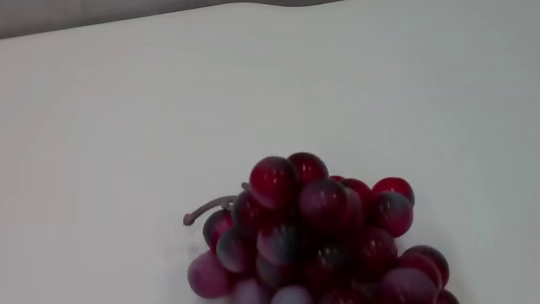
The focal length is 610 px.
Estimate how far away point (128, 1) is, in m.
0.461
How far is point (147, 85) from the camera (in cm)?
39.8
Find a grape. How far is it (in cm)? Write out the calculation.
Position in the image: (336, 280)
Edge pixels: (188, 268), (448, 268)
Span in the image = 448 − 188 = 260 px
Actual span ≈ 10.6 cm
Depth = focal length × actual span ÷ span in the image = 610 × 10.6 ÷ 260 = 24.9 cm
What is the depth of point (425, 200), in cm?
30.6
